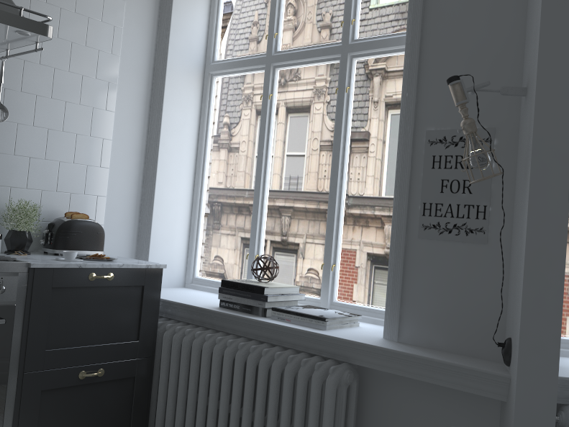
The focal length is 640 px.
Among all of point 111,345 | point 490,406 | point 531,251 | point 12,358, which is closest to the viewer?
point 531,251

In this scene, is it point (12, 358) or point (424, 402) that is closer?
point (424, 402)

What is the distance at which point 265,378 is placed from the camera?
2.89m

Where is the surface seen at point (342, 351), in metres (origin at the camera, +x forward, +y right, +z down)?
(2.73, 0.25, 0.59)

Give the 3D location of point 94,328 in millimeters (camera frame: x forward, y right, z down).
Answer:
(3096, -900, 546)

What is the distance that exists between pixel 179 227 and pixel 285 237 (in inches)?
31.6

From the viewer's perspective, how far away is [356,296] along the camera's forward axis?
3290mm

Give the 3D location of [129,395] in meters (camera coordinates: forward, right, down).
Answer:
(3.26, -0.77, 0.91)

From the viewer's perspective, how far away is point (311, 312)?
303 centimetres

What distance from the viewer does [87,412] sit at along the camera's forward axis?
3.09 m

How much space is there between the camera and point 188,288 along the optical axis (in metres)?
4.11

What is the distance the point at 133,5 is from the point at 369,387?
2610mm

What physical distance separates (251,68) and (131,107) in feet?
2.50

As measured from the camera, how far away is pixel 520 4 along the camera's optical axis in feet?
7.97

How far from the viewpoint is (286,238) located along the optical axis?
143 inches

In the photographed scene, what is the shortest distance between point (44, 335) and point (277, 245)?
4.39 feet

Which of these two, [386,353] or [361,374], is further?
[361,374]

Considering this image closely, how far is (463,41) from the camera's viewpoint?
2.58m

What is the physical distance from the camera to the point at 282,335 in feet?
9.72

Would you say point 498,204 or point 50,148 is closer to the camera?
point 498,204

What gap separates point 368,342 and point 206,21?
250cm

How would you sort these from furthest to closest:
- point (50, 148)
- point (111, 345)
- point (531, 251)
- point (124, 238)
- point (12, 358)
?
point (124, 238)
point (50, 148)
point (111, 345)
point (12, 358)
point (531, 251)

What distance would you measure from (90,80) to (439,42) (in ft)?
6.67
